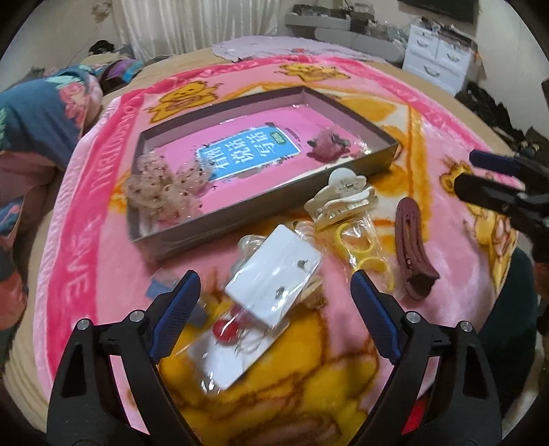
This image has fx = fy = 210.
Looking at this photo, is the shallow grey box located at (274, 202) farther from the camera than the fuzzy pink clip located at (326, 149)? True or false? False.
What's the distance from my viewpoint to the maroon banana clip located at (411, 254)? Answer in a sentence. The camera is separated from the maroon banana clip located at (411, 254) by 155 millimetres.
Length of the straight line joining the maroon banana clip located at (411, 254) and the dotted tulle bow located at (161, 188)? Reply in plain English. Straight-line distance, the maroon banana clip located at (411, 254) to the dotted tulle bow located at (161, 188): 252 millimetres.
What depth does the camera see the white earring card located at (274, 274) at? Answer in a sentence. Seen from the camera, the white earring card located at (274, 274) lies at a depth of 134 millimetres.
how far is the shallow grey box located at (274, 202) from the white earring card located at (274, 274) in real life
Reply in plain English. Straight-line distance, the white earring card located at (274, 274) to the shallow grey box located at (274, 202): 72 millimetres.
Give me the direct distance from the point at (381, 194) to the fuzzy pink clip located at (326, 149). Answer in a sentence. The vector from the point at (381, 194) to the fuzzy pink clip located at (326, 149) has a length of 84 millimetres.
Which one is more distant from the lens: the point at (304, 308) or the point at (338, 116)? Answer in a sentence. Of the point at (304, 308) and the point at (338, 116), the more remote from the camera is the point at (338, 116).
